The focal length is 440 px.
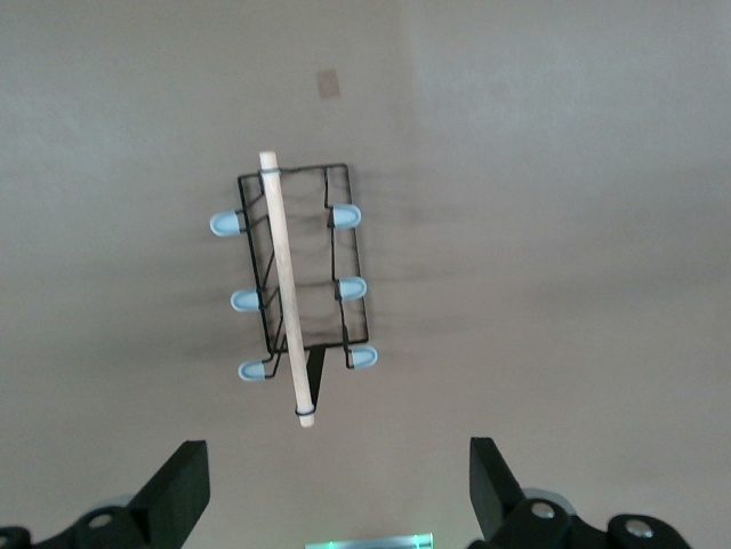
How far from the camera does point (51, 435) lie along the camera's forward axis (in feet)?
1.941

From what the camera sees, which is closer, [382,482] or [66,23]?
[66,23]

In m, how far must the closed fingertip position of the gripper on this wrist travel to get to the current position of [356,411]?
0.454

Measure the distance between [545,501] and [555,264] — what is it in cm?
50.1

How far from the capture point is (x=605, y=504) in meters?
0.659

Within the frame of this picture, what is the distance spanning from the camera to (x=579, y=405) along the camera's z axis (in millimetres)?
615

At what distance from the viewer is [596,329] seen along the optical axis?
588 millimetres

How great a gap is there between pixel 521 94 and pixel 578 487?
0.557 meters

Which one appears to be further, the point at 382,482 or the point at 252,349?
the point at 382,482

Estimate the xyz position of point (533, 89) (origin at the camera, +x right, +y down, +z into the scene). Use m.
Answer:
(0.191, -0.220, 0.510)

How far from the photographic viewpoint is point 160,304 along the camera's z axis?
554 mm

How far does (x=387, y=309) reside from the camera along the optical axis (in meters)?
0.569

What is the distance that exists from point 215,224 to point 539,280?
0.401m

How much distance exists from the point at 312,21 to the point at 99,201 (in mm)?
322

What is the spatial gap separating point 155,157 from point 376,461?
1.600 feet

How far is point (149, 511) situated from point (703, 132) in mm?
665

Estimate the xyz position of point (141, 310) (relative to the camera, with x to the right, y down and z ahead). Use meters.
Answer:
(-0.287, 0.039, 0.555)

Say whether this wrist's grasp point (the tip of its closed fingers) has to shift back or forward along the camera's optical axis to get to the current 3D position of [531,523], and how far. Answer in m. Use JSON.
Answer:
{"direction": "back", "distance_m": 0.065}

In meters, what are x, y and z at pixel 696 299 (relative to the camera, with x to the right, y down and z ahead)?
(0.435, 0.026, 0.583)

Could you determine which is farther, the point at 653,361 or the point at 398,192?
the point at 653,361

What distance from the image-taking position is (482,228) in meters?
0.548

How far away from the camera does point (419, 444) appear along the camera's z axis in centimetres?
62.0

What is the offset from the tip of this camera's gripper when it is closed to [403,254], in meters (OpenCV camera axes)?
(0.053, -0.093, 0.388)

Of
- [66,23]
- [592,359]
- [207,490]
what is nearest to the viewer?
[207,490]

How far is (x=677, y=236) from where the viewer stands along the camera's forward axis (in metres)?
0.561

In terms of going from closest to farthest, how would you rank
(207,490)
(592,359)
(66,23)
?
(207,490)
(66,23)
(592,359)

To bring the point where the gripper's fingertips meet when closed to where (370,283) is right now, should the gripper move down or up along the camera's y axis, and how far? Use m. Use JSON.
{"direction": "up", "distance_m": 0.058}
